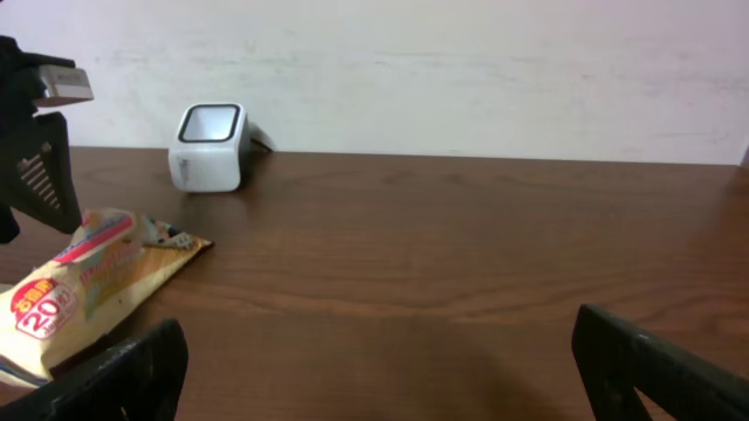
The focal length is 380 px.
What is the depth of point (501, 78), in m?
0.542
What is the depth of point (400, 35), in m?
0.520
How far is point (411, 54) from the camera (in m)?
0.531
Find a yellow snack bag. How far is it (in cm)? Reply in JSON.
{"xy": [68, 303], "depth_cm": 24.3}
